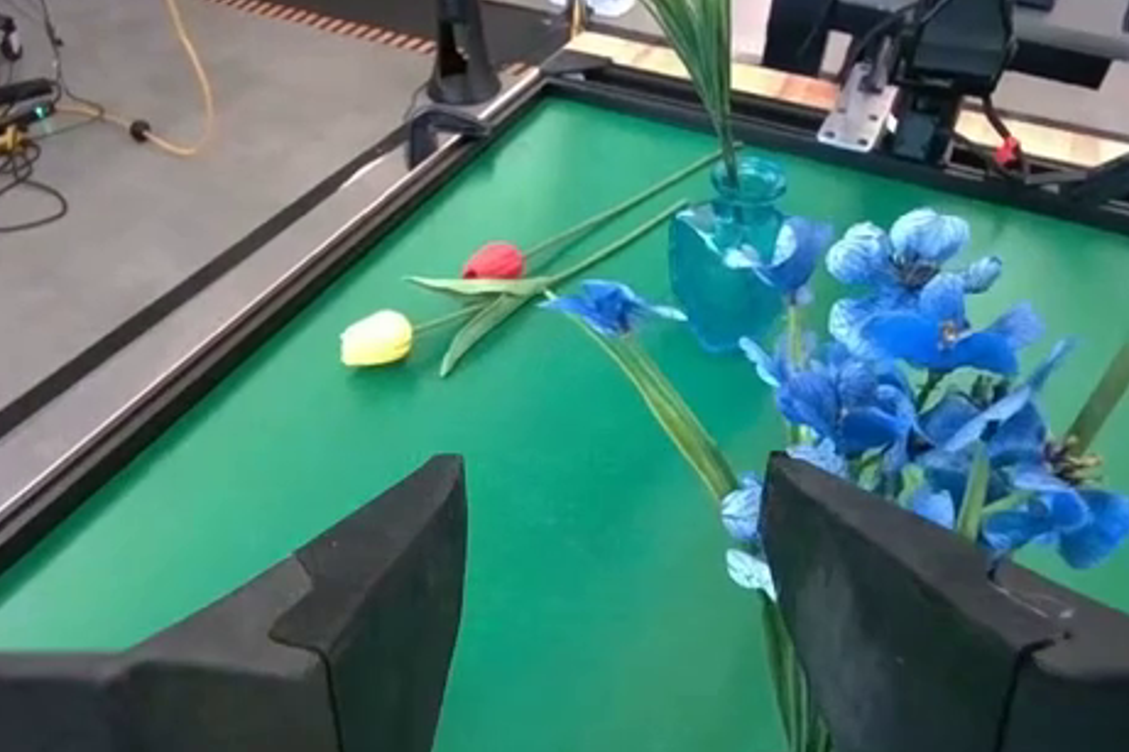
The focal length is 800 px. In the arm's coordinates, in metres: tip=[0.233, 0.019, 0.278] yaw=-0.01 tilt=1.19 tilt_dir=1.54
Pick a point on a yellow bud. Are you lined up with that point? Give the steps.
Yellow bud: pixel (375, 341)
Spot straight below the gripper: below the picture
Gap right in the picture ~ -0.111 m
Gap up in the picture ~ 0.322 m
Picture right, in the arm's axes = (cos(yaw), sin(yaw)) = (cos(-0.01), sin(-0.01)) = (1.000, -0.010)
Picture up, in the arm's axes = (-sin(yaw), cos(yaw)) = (0.010, 1.000)
Move = gap right * picture right + gap up * picture up = -0.111 * (1.000, -0.010) + 0.322 * (0.010, 1.000) = (-0.108, 0.323) m
Target = tip + move = (0.233, 0.019) + (-0.108, 0.323) = (0.125, 0.342) m
Length of the move = sqrt((-0.108)**2 + 0.323**2) = 0.341 m
Lined up (within 0.02 m)? 0.341 >= 0.02, so no
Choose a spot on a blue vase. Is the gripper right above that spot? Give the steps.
Blue vase: pixel (723, 231)
Spot straight below the gripper: below the picture
Gap right in the picture ~ 0.106 m
Gap up in the picture ~ 0.344 m
Picture right, in the arm's axes = (cos(yaw), sin(yaw)) = (cos(-0.01), sin(-0.01)) = (1.000, -0.010)
Picture up, in the arm's axes = (-sin(yaw), cos(yaw)) = (0.010, 1.000)
Move = gap right * picture right + gap up * picture up = 0.106 * (1.000, -0.010) + 0.344 * (0.010, 1.000) = (0.109, 0.343) m
Target = tip + move = (0.233, 0.019) + (0.109, 0.343) = (0.342, 0.362) m
Length of the move = sqrt(0.109**2 + 0.343**2) = 0.360 m
Lined up (within 0.02 m)? 0.360 >= 0.02, so no
